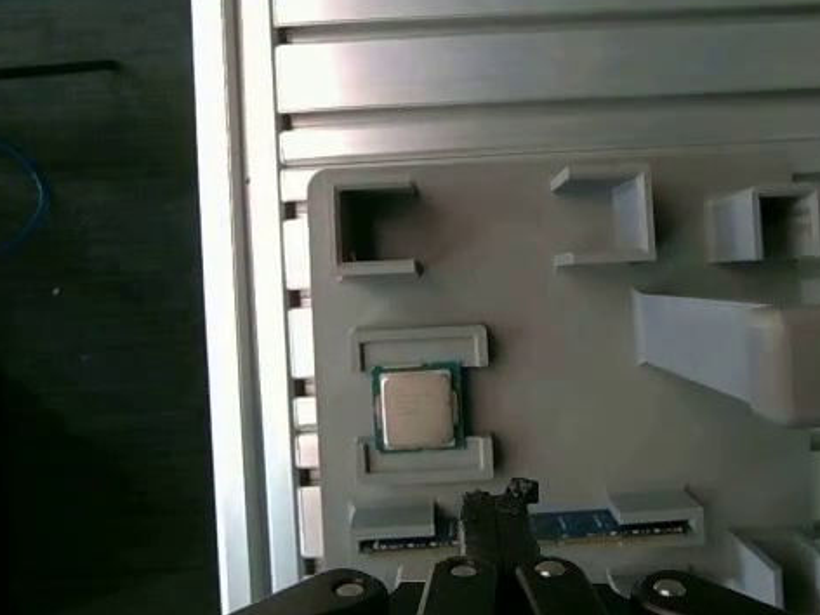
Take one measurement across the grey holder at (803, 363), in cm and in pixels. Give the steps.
Actual span ≈ 2.7 cm
Edges: (755, 410), (762, 304)
Apparent span = √((762 - 755)² + (410 - 304)²) = 106 px
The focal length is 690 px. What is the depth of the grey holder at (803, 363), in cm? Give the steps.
Depth = focal length · actual span / apparent span = 690 · 2.7 / 106 = 17.6 cm
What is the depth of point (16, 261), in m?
1.158
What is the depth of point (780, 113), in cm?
31.9
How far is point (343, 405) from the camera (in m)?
0.303
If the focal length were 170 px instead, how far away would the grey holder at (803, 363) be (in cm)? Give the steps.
Depth = focal length · actual span / apparent span = 170 · 2.7 / 106 = 4.3 cm
